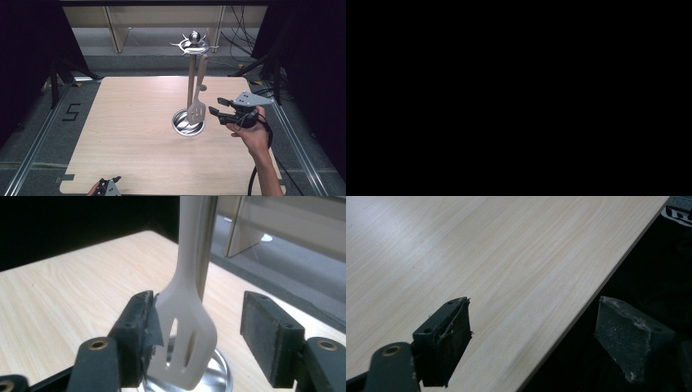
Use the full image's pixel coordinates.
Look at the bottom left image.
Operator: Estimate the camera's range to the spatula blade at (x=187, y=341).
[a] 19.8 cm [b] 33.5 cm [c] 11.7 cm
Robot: a
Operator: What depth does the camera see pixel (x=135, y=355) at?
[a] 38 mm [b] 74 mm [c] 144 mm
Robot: b
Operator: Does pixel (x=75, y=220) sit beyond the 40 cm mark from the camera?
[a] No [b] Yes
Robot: b
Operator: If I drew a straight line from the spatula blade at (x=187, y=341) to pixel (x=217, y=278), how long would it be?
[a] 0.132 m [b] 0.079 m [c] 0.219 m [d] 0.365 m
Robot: d
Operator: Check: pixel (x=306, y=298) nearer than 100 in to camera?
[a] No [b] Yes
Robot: b
